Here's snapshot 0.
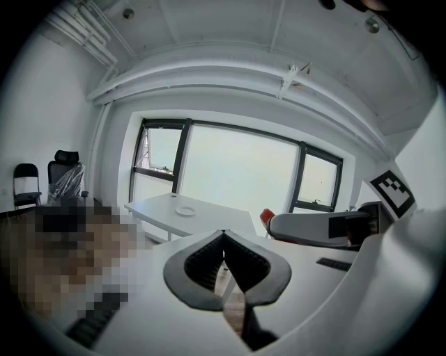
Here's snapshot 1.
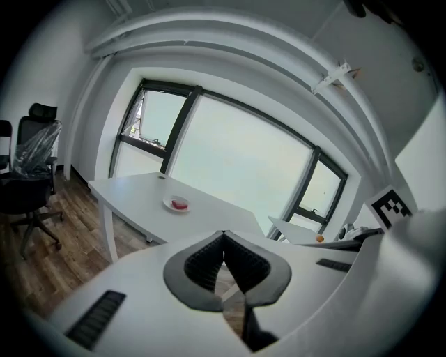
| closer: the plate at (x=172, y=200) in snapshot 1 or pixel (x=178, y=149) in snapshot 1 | the plate at (x=172, y=200) in snapshot 1 |
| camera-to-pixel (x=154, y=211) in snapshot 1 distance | 0.37 meters |
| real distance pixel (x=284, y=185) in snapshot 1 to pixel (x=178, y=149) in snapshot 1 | 1.34 meters |
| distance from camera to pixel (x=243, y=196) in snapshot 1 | 1.21 meters |
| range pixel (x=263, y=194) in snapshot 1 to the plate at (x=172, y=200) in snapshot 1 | 1.04 meters |
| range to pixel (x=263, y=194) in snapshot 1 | 1.21 meters |
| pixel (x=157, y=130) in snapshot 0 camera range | 1.55 meters |
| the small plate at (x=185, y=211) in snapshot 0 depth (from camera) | 0.72 meters |
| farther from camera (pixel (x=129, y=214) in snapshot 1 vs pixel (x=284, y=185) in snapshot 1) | pixel (x=284, y=185) in snapshot 1 |
